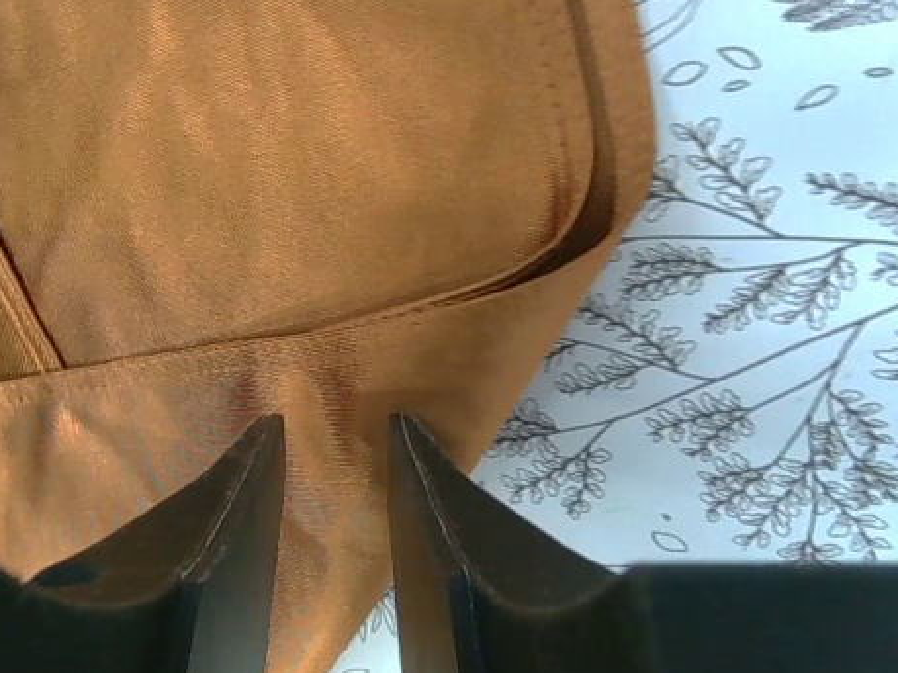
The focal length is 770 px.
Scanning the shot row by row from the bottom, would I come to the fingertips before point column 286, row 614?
No.
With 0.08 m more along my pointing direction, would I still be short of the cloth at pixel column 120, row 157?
No
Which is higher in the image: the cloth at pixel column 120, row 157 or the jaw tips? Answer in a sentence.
The cloth at pixel column 120, row 157 is higher in the image.
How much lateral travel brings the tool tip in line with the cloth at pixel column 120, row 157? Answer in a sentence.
The left/right displacement of the cloth at pixel column 120, row 157 relative to the tool tip is 5.1 cm left.
